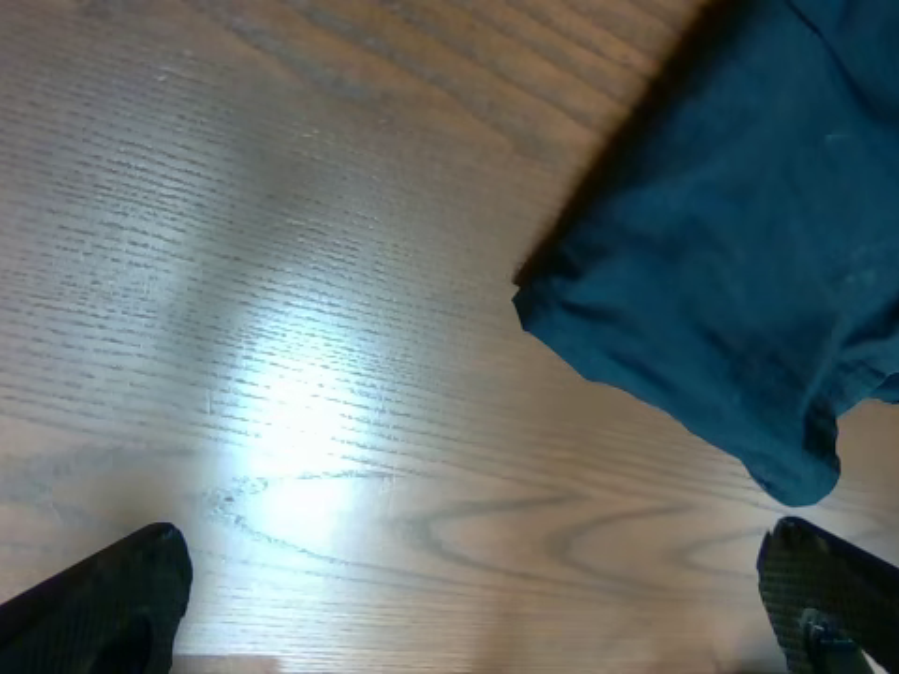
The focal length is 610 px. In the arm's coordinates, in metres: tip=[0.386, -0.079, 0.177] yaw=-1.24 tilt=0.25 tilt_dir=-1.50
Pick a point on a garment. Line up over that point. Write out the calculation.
Garment: pixel (810, 244)
Going straight down, the gripper lands at: (369, 200)
Offset right in the image ≈ 0.215 m
Offset up in the image ≈ -0.033 m
Image right, in the arm's axes = (cos(yaw), sin(yaw)) = (cos(-1.24), sin(-1.24)) = (0.325, -0.946)
Image up, in the arm's axes = (-sin(yaw), cos(yaw)) = (0.946, 0.325)
Move = offset right × image right + offset up × image up = 0.215 × (0.325, -0.946) + (-0.033) × (0.946, 0.325) = (0.039, -0.214) m
Target = tip + move = (0.386, -0.079) + (0.039, -0.214) = (0.425, -0.293) m
Length of the move = √(0.039² + (-0.214)²) = 0.218 m
Lined up before moving (within 0.02 m)? 0.218 ≥ 0.02, so no
